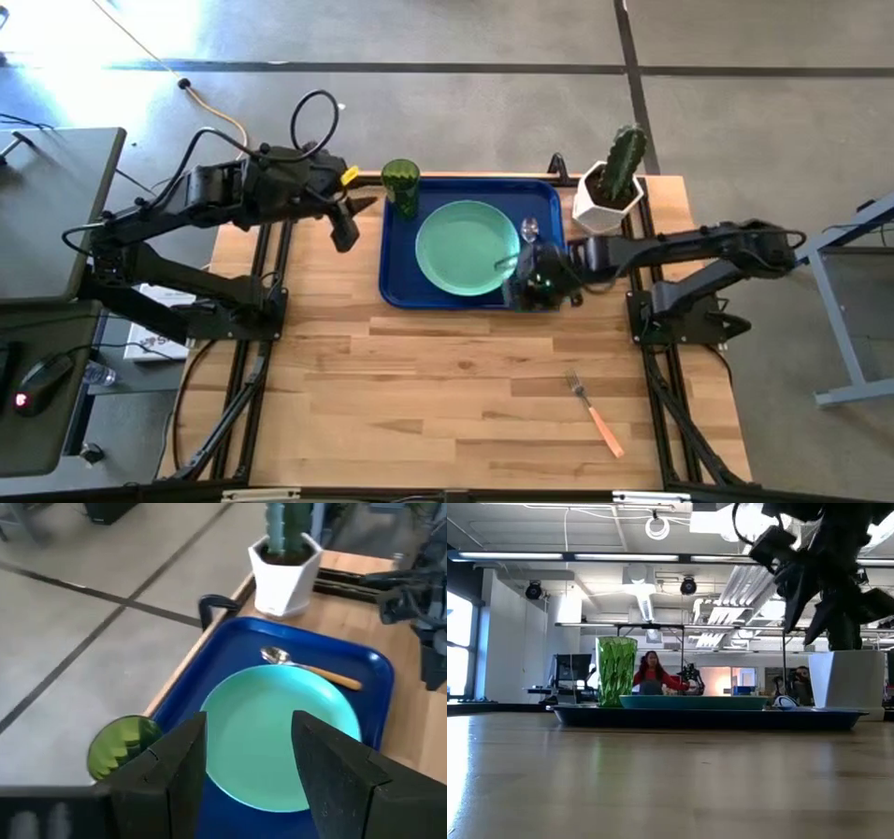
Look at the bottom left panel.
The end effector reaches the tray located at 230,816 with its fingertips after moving 2 millimetres left, 291 millimetres down and 244 millimetres forward.
